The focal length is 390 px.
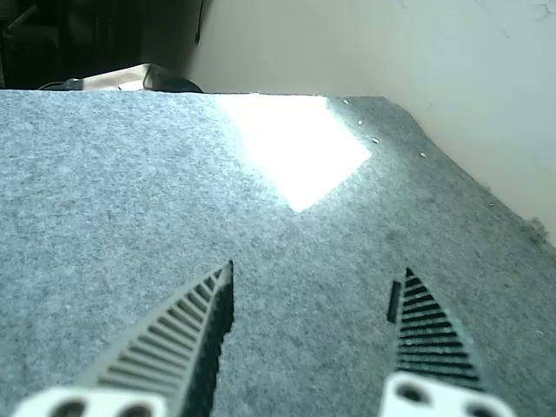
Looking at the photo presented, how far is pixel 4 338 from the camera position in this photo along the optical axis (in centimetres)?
20.9

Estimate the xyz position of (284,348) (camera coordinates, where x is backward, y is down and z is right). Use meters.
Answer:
(-0.261, 0.092, 0.005)

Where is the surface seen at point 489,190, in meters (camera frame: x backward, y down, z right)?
(-0.546, -0.028, 0.295)

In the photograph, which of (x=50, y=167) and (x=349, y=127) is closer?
(x=50, y=167)

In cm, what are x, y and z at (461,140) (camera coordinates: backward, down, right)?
(-55.5, -9.9, 26.1)

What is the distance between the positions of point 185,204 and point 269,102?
216 millimetres

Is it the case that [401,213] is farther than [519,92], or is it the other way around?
[519,92]

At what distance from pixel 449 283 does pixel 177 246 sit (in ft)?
0.847

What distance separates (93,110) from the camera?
1.200 ft

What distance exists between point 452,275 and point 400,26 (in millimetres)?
397

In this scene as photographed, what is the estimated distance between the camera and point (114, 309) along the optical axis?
239 millimetres

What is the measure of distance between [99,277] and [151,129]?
17.0 centimetres

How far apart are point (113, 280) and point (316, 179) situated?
0.226 m

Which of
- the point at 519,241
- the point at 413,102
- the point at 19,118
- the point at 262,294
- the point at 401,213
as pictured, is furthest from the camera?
the point at 413,102

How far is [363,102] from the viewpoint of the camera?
0.589 meters

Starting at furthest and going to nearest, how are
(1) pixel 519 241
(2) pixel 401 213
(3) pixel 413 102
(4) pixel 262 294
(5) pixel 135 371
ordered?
1. (3) pixel 413 102
2. (1) pixel 519 241
3. (2) pixel 401 213
4. (4) pixel 262 294
5. (5) pixel 135 371

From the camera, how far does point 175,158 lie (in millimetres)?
353

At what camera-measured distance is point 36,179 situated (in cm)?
29.0

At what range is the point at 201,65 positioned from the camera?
1.184 meters

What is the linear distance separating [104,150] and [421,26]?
472 mm

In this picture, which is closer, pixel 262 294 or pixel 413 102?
pixel 262 294

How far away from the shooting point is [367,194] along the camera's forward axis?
425 millimetres

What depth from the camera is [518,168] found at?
1.638 ft
